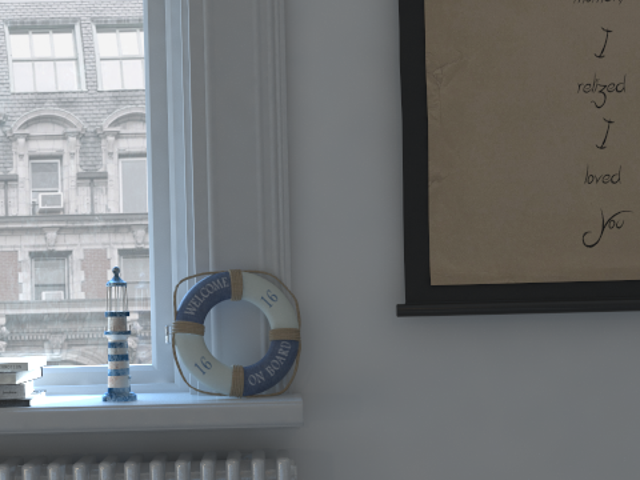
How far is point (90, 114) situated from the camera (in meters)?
2.27

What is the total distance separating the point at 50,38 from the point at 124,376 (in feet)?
2.28

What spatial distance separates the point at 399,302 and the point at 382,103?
14.3 inches

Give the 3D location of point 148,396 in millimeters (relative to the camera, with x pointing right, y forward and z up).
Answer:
(-309, 2113, -283)

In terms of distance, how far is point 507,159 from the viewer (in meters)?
2.14

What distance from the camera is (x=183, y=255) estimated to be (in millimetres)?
2215

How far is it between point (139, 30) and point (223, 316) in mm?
591

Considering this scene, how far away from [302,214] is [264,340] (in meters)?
0.24

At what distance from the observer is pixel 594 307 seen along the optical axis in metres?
2.12

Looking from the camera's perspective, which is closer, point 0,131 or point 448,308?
point 448,308

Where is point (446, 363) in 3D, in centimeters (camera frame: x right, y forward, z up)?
(23, 215, -23)

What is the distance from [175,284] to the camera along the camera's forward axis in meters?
2.21

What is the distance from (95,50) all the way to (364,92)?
1.75 ft

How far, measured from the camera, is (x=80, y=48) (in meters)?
2.28

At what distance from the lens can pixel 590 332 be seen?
217 centimetres

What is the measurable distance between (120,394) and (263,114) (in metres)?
0.56

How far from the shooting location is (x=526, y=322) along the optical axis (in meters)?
2.16

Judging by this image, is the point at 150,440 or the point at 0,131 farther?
the point at 0,131

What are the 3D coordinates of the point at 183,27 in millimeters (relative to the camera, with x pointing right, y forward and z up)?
(-249, 2167, 385)

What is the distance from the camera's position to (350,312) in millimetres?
2149
